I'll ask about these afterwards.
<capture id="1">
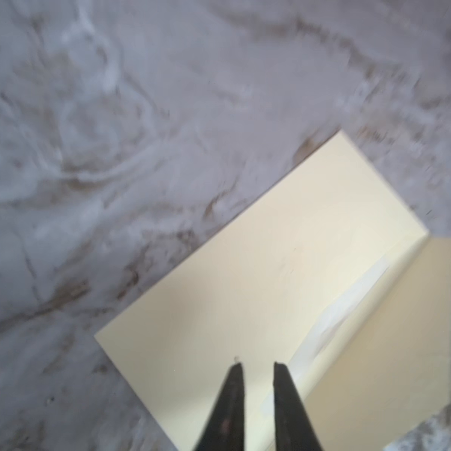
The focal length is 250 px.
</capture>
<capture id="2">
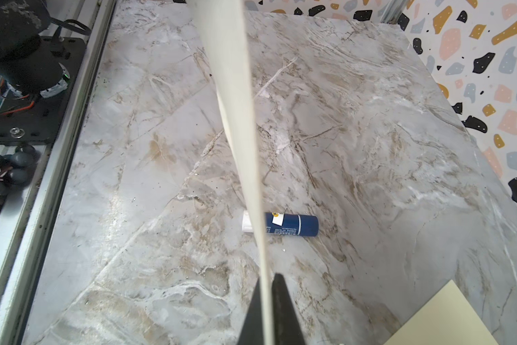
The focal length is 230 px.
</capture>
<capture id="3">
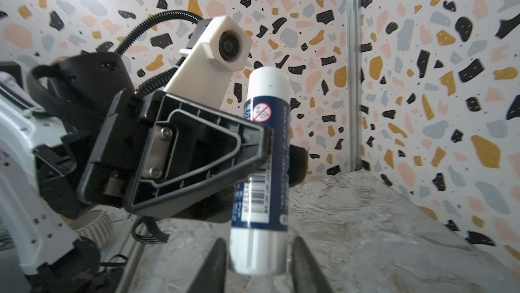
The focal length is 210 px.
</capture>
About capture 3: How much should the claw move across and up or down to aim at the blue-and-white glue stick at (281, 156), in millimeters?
right by 11 / up by 33

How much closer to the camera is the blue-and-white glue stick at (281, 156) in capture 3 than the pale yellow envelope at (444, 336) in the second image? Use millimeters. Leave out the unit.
188

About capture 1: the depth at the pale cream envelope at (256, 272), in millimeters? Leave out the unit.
168

